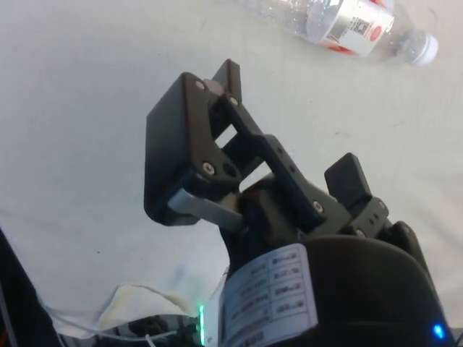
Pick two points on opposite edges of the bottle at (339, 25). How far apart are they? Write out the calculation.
Real size ~ 16.7 cm
Edge pixels: (261, 17), (433, 36)
Size in the image = sqrt((433 - 261)**2 + (36 - 17)**2) = 173 px
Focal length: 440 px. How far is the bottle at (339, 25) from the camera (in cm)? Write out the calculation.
Distance from the camera = focal length * real size / size in the image = 440 * 16.7 / 173 = 42.5 cm
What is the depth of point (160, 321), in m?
0.794
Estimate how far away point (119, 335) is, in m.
0.820
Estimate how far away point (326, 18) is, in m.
0.382
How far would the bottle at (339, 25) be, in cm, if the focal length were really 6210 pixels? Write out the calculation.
Distance from the camera = focal length * real size / size in the image = 6210 * 16.7 / 173 = 599.5 cm
